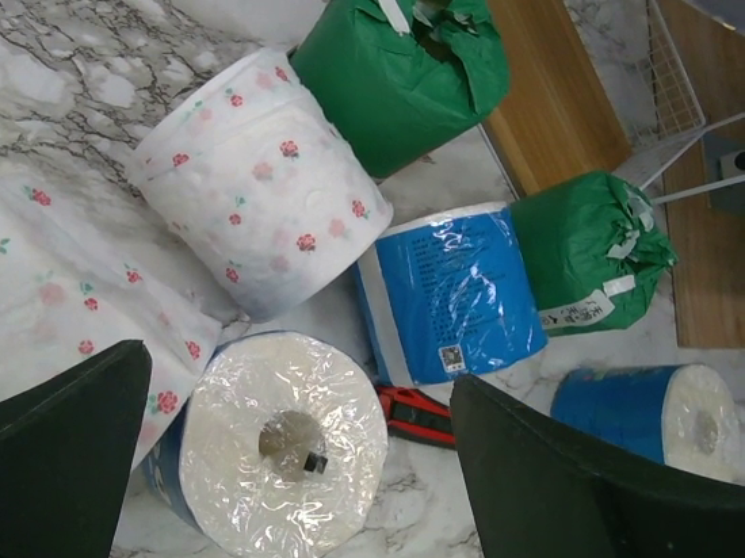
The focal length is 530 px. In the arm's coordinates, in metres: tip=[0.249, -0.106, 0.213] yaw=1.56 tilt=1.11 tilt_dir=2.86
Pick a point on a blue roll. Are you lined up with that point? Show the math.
Blue roll: pixel (449, 308)
Where the gripper would land if lowered vertically: (196, 395)
Gap right in the picture ≈ 0.151 m
Gap up in the picture ≈ 0.053 m
Picture right, in the arm's axes = (cos(yaw), sin(yaw)) = (cos(1.56), sin(1.56)) = (0.011, 1.000)
Picture up, in the arm's axes = (-sin(yaw), cos(yaw)) = (-1.000, 0.011)
Move = gap right × picture right + gap up × picture up = 0.151 × (0.011, 1.000) + 0.053 × (-1.000, 0.011) = (-0.051, 0.152) m
New position = tip + move = (0.249, -0.106) + (-0.051, 0.152) = (0.198, 0.046) m
Distance to move = √((-0.051)² + 0.152²) = 0.160 m
Lined up (within 0.02 m)? 0.160 ≥ 0.02, so no
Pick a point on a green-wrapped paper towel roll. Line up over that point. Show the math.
Green-wrapped paper towel roll: pixel (596, 252)
Where the gripper would land if lowered vertically: (196, 395)
Gap right in the picture ≈ 0.255 m
Gap up in the picture ≈ 0.094 m
Picture right, in the arm's axes = (cos(yaw), sin(yaw)) = (cos(1.56), sin(1.56)) = (0.011, 1.000)
Picture up, in the arm's axes = (-sin(yaw), cos(yaw)) = (-1.000, 0.011)
Move = gap right × picture right + gap up × picture up = 0.255 × (0.011, 1.000) + 0.094 × (-1.000, 0.011) = (-0.091, 0.256) m
New position = tip + move = (0.249, -0.106) + (-0.091, 0.256) = (0.158, 0.150) m
Distance to move = √((-0.091)² + 0.256²) = 0.272 m
Lined up before the move (within 0.02 m)? 0.272 ≥ 0.02, so no
